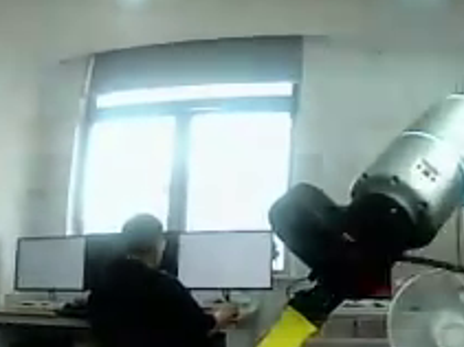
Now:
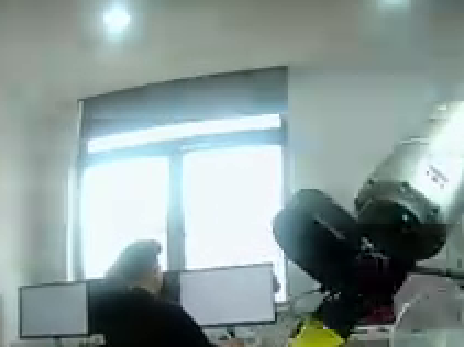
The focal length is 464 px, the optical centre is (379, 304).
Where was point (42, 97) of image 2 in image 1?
[54, 51]
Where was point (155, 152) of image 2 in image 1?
[163, 112]
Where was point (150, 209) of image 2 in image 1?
[154, 168]
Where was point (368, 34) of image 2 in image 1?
[386, 11]
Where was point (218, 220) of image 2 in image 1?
[222, 183]
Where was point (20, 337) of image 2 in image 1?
[16, 288]
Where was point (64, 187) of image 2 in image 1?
[69, 142]
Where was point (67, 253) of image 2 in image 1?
[67, 206]
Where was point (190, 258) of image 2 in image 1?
[190, 219]
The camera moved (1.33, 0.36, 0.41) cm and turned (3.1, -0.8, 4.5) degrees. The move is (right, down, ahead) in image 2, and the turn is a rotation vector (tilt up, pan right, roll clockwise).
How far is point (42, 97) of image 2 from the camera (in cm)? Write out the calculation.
Same point in image 1: (54, 51)
Lens distortion: too large to triangulate
Depth by eye ≈ 239.1 cm
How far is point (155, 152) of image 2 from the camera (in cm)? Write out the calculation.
Same point in image 1: (163, 112)
Lens distortion: too large to triangulate
Depth by eye ≈ 279.4 cm
